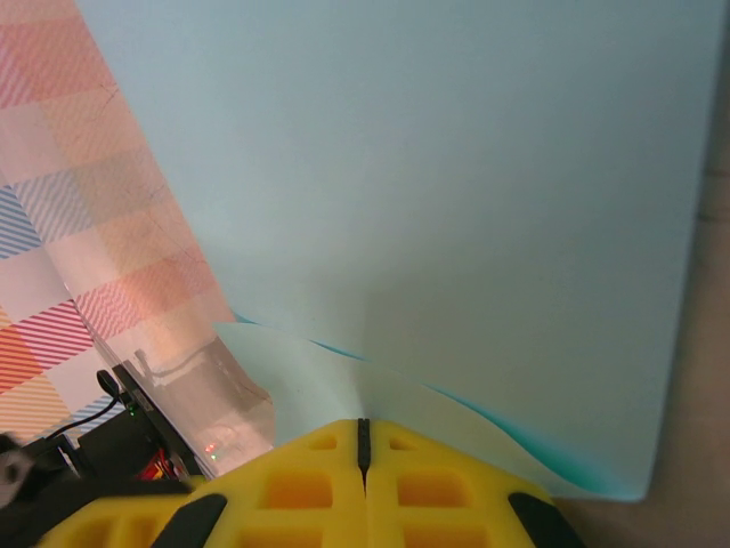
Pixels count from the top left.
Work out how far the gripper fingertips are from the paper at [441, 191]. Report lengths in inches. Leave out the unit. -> 2.4
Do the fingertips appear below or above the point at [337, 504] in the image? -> above
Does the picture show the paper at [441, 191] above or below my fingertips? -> above
